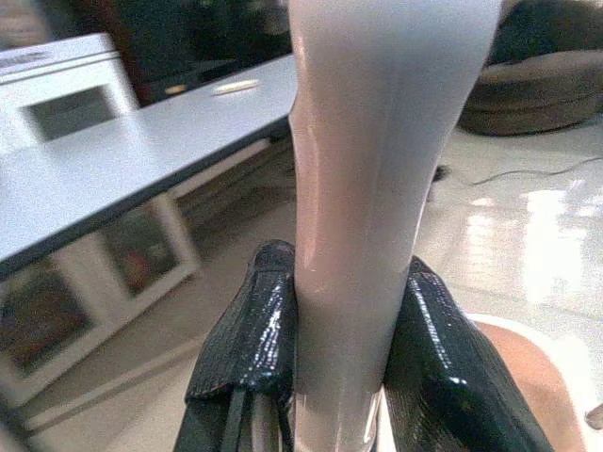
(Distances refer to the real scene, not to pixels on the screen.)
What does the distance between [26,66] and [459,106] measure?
120.1 centimetres

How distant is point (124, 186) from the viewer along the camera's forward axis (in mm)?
528

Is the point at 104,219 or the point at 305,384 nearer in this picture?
the point at 305,384

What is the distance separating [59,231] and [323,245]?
0.488 m

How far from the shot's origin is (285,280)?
0.075 m

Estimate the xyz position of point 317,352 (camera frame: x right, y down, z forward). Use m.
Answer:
(0.003, 0.025, 0.075)

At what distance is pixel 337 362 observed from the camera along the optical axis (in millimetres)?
75

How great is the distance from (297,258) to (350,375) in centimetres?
2.7

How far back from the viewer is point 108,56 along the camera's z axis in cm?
107.9

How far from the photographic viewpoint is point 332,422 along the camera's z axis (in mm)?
86

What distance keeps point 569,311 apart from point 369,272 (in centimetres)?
113.5

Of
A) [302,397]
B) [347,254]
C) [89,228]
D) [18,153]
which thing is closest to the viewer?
[347,254]

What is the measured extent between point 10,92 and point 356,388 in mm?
1169

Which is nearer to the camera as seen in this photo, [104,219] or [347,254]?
[347,254]

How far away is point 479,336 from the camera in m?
0.068

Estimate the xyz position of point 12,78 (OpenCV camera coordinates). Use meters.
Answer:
(-0.711, -0.362, 0.929)

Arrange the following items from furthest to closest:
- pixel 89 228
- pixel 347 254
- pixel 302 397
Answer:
pixel 89 228 → pixel 302 397 → pixel 347 254

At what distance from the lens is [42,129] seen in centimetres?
97.7

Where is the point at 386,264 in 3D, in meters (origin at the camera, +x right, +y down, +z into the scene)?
(0.013, 0.006, 0.063)

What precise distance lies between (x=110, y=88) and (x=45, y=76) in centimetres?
15.5

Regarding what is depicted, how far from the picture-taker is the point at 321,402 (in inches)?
3.23

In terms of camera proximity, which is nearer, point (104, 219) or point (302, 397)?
point (302, 397)

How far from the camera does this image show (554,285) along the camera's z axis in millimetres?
1041
